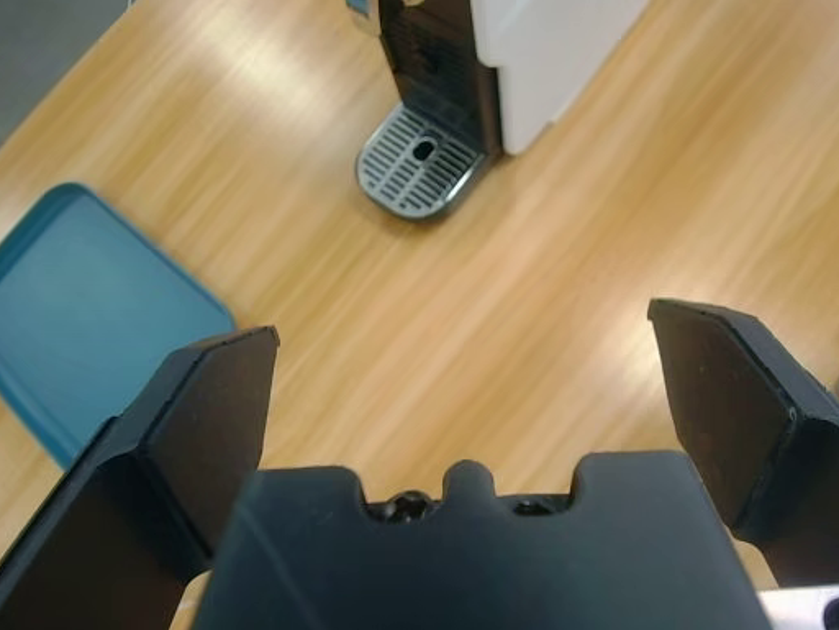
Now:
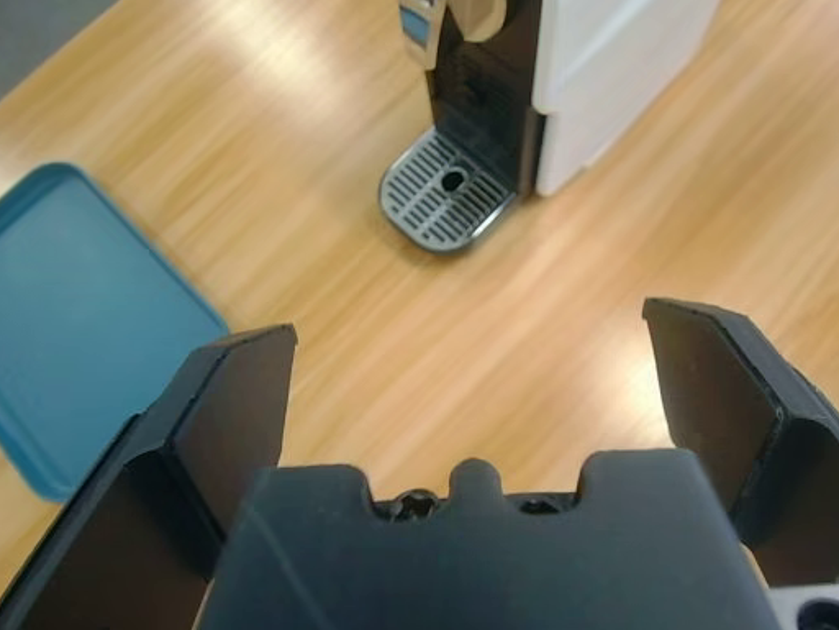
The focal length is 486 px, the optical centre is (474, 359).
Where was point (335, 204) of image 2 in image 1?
[318, 188]
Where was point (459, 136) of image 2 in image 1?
[426, 108]
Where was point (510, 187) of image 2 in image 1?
[478, 149]
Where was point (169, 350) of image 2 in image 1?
[181, 341]
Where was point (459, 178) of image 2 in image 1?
[429, 146]
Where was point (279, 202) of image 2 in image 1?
[267, 194]
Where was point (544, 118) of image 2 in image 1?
[495, 72]
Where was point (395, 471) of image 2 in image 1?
[393, 433]
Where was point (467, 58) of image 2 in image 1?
[415, 25]
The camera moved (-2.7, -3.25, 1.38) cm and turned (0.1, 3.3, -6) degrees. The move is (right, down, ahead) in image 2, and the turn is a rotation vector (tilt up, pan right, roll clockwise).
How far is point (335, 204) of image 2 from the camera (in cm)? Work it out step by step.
In image 1: (318, 188)
Lens distortion: small
Corrected for the turn = (318, 188) rotated by (-0.1, -3.3, 6) degrees = (306, 169)
Parallax in y = 169 - 204 = -35 px
Pixels from centre = 169 - 359 = -190 px
Depth = (focal length × move down - pixels from centre × move ahead) / parallax = (486 × (-3.25) - (-190) × 1.38) / (-35) = (-1579.5 - (-262.2)) / (-35) = -1317.3 / (-35) = 37.6 cm
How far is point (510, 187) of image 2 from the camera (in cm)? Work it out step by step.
In image 1: (478, 149)
Lens distortion: small
Corrected for the turn = (478, 149) rotated by (-0.1, -3.3, 6) degrees = (472, 150)
Parallax in x = 472 - 510 = -38 px
Pixels from centre = 472 - 474 = -2 px
Depth = (focal length × move right - pixels from centre × move ahead) / parallax = (486 × (-2.7) - (-2) × 1.38) / (-38) = (-1312.2 - (-2.76)) / (-38) = -1309.44 / (-38) = 34.5 cm
